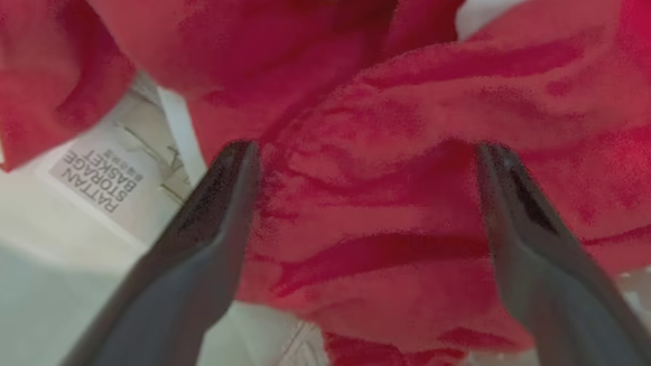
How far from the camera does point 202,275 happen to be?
81 mm

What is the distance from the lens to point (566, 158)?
0.380 feet

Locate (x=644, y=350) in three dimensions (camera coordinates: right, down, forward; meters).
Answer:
(0.039, 0.021, 0.067)

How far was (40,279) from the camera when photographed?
0.173 m

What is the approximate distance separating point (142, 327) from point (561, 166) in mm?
89

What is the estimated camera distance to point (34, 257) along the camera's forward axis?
172 mm

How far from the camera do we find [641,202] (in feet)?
0.374

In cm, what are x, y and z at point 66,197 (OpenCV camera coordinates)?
(-7.7, 0.4, 16.8)

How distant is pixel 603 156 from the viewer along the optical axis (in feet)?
0.378

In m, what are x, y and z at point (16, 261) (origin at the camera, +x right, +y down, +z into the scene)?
(-0.092, 0.023, 0.171)

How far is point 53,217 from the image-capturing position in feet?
0.558

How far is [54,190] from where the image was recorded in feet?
0.545

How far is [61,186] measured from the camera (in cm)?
16.4

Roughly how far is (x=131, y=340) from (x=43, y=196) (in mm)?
115
